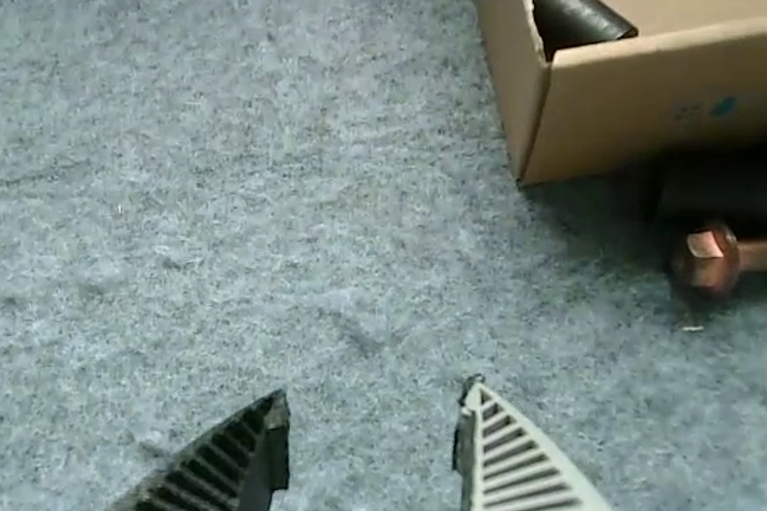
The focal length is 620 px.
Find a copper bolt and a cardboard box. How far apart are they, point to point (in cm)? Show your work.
Copper bolt: at (709, 260), depth ≈ 15.2 cm
Cardboard box: at (595, 110), depth ≈ 15.0 cm
Gap in the image plane ≈ 4.5 cm
Depth gap = 15.2 - 15.0 = 0.2 cm
Straight-line distance = sqrt(gap in the image plane^2 + depth gap^2) = sqrt(4.5^2 + 0.2^2) = 4.5 cm
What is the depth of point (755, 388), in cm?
15.4
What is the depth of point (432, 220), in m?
0.183
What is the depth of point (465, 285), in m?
0.175
